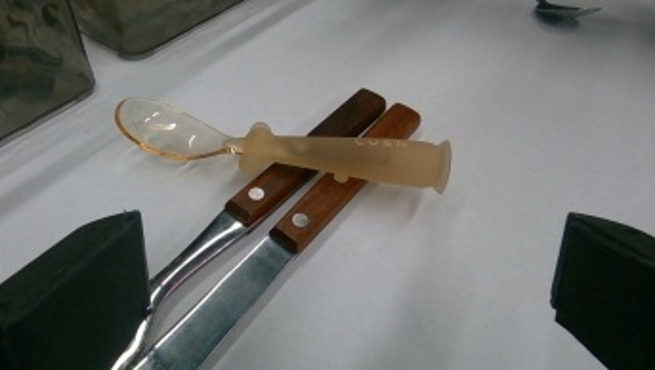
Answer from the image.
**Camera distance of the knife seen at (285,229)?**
Around 146 mm

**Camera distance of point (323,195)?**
Around 159 mm

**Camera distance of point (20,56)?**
Around 155 mm

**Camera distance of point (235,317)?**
Around 129 mm

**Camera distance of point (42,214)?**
Around 146 mm

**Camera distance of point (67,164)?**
Around 163 mm

